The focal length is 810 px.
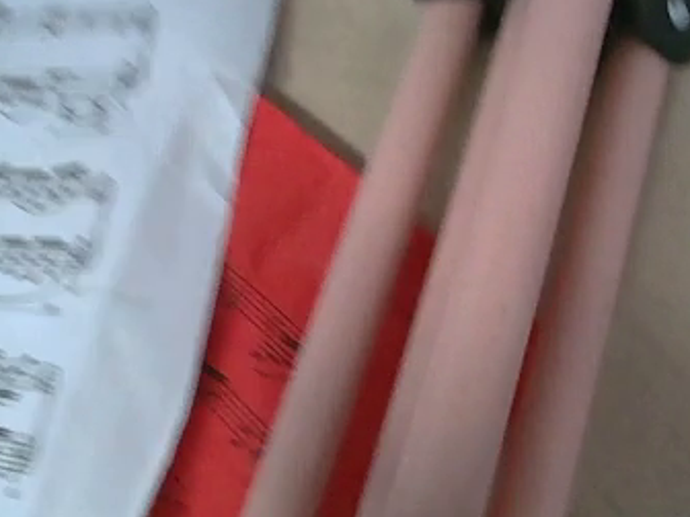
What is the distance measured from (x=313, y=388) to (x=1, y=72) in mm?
126

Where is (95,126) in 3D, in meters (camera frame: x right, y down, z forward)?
(-0.062, -0.033, 0.199)

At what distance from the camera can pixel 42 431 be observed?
0.592ft

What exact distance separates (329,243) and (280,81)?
4.7 cm

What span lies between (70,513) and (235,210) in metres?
0.078

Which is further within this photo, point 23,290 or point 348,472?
point 23,290

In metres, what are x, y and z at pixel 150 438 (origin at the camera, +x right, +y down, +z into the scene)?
(-0.043, 0.040, 0.175)

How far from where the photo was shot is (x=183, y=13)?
0.205 m

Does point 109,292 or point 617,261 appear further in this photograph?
point 109,292

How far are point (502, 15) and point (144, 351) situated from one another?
10.9cm

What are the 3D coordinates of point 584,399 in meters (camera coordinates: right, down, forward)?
(0.045, 0.026, 0.152)

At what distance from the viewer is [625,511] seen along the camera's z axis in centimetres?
16.2

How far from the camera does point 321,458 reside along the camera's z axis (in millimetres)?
150

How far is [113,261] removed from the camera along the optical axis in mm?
188

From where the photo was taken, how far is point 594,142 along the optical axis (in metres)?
0.169

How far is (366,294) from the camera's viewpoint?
160 millimetres

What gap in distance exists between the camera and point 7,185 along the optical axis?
0.199 m

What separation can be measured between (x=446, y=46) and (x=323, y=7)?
0.046m

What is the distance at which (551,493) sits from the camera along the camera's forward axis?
14.4 cm

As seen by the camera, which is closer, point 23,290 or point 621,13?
point 621,13
